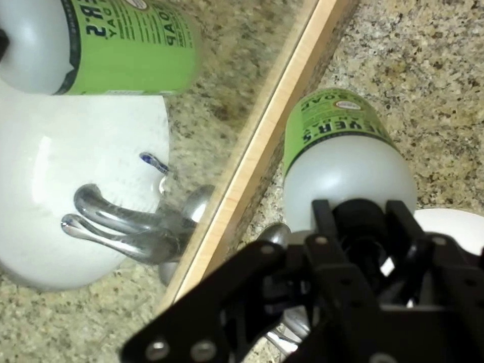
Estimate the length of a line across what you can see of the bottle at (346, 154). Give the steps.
True size ≈ 5.8 cm
Endpoints: (283, 165), (394, 146)
Size in pixels = √((394 - 283)² + (165 - 146)²) = 113 px
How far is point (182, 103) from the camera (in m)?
0.521
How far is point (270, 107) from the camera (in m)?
0.353
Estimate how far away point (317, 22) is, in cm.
34.5
